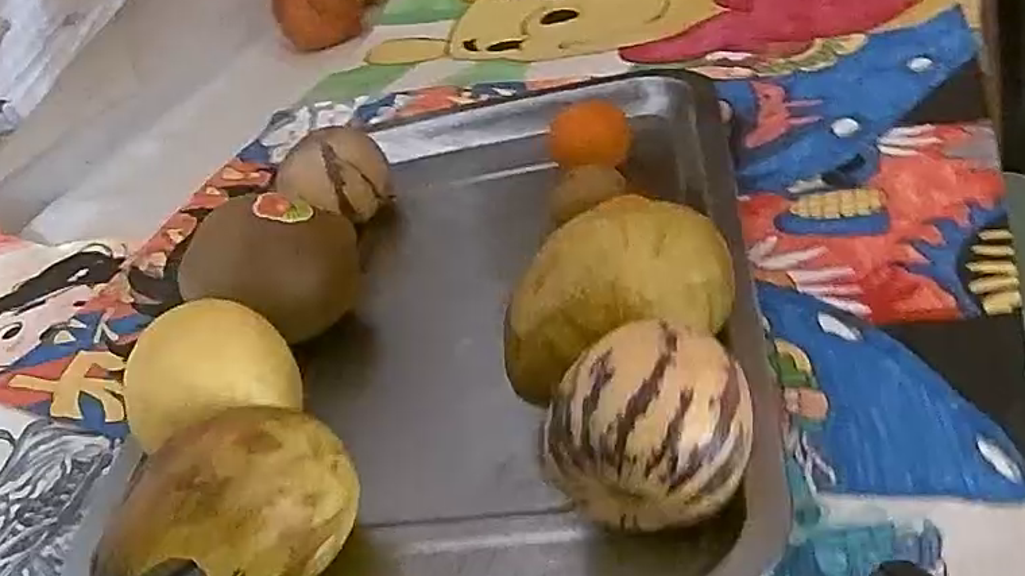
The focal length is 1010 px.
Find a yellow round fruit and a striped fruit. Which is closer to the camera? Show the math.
Yellow round fruit: at (213, 377), depth ≈ 27.5 cm
Striped fruit: at (649, 424), depth ≈ 21.8 cm
Compare the depths: 21.8 < 27.5
Closer to the camera: striped fruit
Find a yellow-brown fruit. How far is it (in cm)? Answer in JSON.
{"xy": [244, 507], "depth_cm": 23.1}
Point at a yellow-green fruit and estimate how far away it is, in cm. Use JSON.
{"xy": [618, 289], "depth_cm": 26.3}
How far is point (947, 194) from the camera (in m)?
0.330
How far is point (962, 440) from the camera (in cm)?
24.6
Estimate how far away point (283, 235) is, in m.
0.334
